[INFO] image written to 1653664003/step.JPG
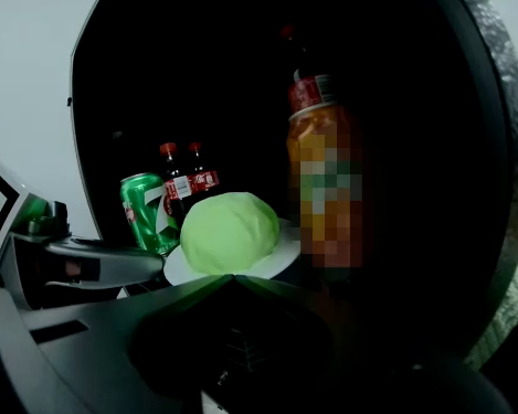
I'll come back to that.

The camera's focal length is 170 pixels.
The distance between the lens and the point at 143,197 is 7.0 in.
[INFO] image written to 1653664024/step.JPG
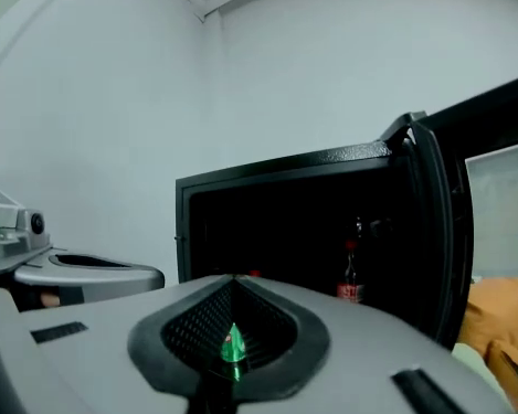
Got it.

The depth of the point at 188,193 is 11.0 in.
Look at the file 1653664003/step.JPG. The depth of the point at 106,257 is 4.1 in.
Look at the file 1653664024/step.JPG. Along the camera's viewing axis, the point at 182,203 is 11.2 in out.
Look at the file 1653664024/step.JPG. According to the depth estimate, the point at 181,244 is 11.1 in from the camera.
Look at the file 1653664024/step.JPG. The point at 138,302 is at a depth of 2.4 in.
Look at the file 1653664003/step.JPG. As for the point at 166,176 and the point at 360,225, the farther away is the point at 166,176.
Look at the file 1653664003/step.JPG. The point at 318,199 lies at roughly 4.1 in from the camera.
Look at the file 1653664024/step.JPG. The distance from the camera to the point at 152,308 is 2.3 in.
